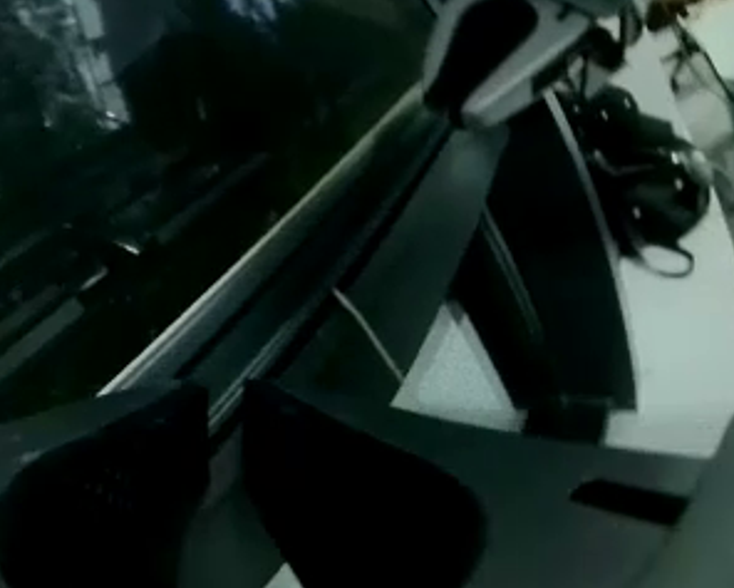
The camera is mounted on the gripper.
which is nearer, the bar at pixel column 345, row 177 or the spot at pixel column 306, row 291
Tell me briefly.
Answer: The nearer one is the spot at pixel column 306, row 291.
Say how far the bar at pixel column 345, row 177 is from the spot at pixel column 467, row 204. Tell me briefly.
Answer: The distance is about 5.5 inches.
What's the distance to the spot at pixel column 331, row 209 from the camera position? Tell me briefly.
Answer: Estimated at 8.6 inches.
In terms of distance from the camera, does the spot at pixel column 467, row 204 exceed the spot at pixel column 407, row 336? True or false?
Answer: True
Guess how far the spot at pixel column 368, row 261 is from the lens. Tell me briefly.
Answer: About 8.8 inches.
